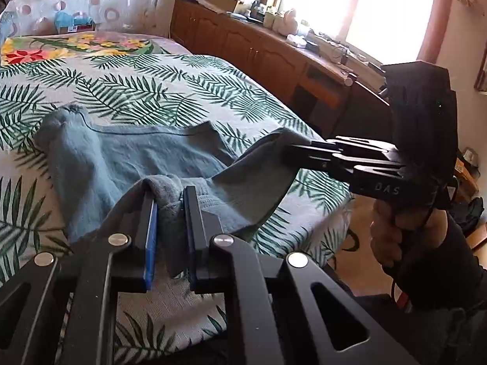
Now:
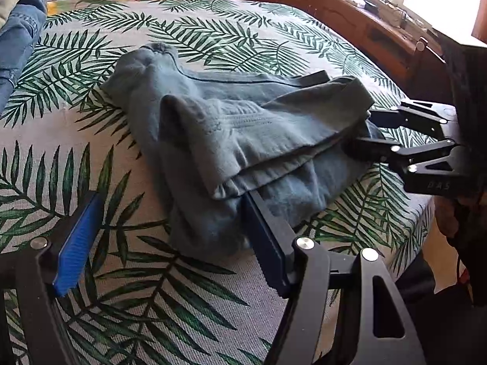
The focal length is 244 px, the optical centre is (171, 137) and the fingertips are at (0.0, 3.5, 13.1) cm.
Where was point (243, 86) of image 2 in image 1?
[134, 137]
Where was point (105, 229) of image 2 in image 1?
[27, 230]
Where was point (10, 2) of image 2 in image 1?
out of view
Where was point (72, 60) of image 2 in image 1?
[15, 112]
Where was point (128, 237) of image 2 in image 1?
[40, 236]
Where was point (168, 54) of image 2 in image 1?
[79, 113]
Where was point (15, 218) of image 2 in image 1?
out of view
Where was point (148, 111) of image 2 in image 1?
[59, 156]
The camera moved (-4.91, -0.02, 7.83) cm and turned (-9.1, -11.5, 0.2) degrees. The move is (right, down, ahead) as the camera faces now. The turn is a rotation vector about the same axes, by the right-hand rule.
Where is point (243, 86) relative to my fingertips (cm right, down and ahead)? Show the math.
In image 1: (134, 137)
Lens distortion: small
With the camera's turn undone = (134, 137) rotated by (9.1, 11.5, -0.2) degrees = (183, 98)
Disparity in x = 183 - 243 = -60 px
Pixels from centre = 183 - 171 = 12 px
Depth = (focal length * move right - pixels from centre * move ahead) / disparity = (244 * (-4.91) - 12 * 7.83) / (-60) = (-1198.04 - 93.96) / (-60) = -1292 / (-60) = 21.5 cm
Right of the camera ≈ 6.7 cm
Down from the camera ≈ -4.7 cm
From the fingertips = (right, down, depth) - fingertips = (6.7, -4.7, 21.5) - (0.0, 3.5, 13.1) = (6.7, -8.2, 8.4) cm
Would closing now pinch that exact spot? no
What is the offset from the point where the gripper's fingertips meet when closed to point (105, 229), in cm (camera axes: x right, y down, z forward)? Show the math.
In image 1: (27, 230)
Lens distortion: too large to triangulate
Estimated depth ≈ 12.6 cm
Right of the camera ≈ -3.7 cm
Down from the camera ≈ 5.2 cm
From the fingertips = (right, down, depth) - fingertips = (-3.7, 5.2, 12.6) - (0.0, 3.5, 13.1) = (-3.7, 1.7, -0.5) cm
Would closing now pinch that exact spot? maybe
